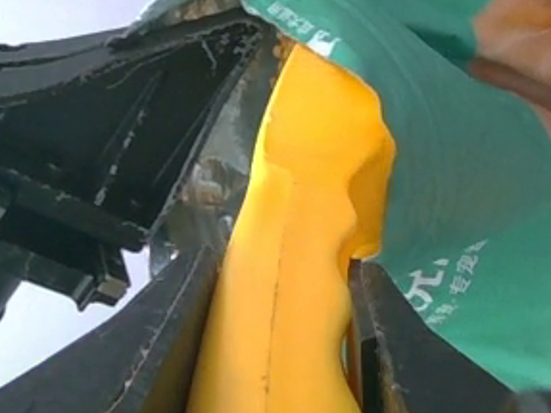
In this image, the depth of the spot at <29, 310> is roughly 80.9 cm.
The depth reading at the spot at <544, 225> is 25.7 cm.
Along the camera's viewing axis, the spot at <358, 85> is 17.7 cm out.
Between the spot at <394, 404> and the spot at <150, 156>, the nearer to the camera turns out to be the spot at <394, 404>.
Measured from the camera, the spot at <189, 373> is 10.8 cm away.
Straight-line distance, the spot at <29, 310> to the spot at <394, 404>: 77.0 cm.
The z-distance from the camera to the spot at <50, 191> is 25.7 cm.
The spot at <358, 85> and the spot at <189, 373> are 8.8 cm apart.
